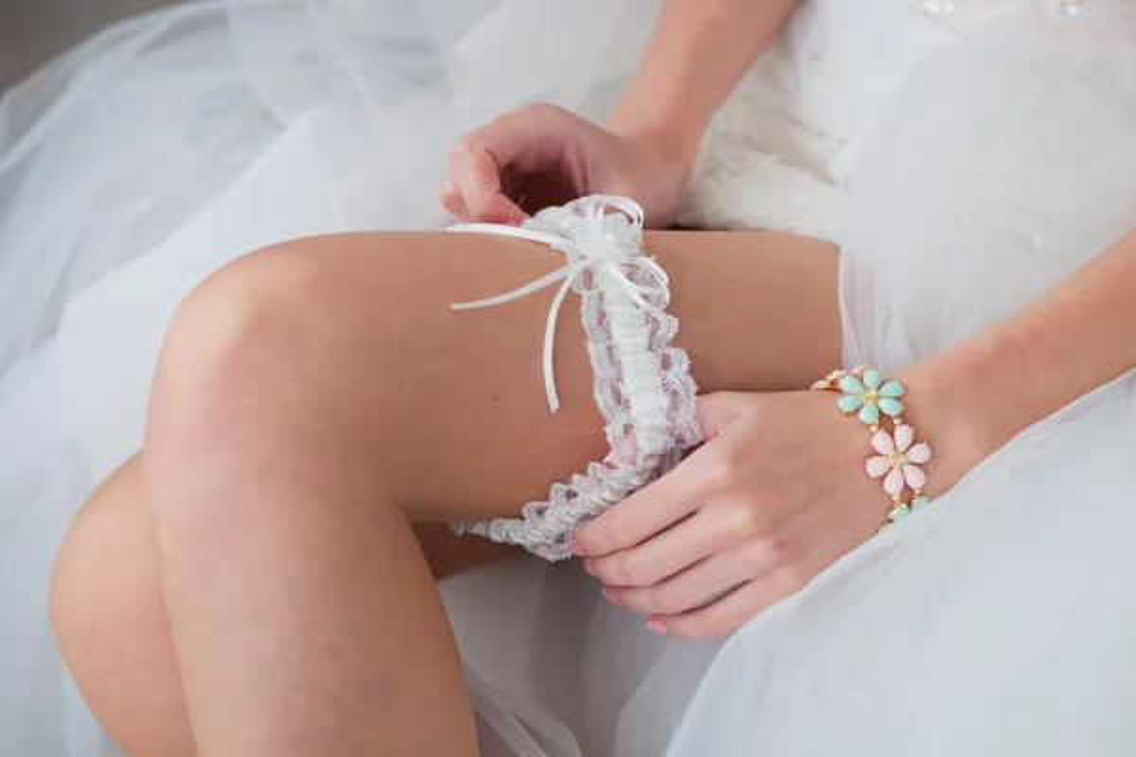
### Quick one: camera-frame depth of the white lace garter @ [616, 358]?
670mm

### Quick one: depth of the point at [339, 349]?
635mm

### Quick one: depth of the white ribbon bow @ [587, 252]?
693mm

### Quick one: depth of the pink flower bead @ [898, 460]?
672mm

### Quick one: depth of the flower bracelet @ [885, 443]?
673mm

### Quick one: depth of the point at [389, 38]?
922mm

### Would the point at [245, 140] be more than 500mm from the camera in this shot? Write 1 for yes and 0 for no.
1

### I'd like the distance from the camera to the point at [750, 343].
701mm

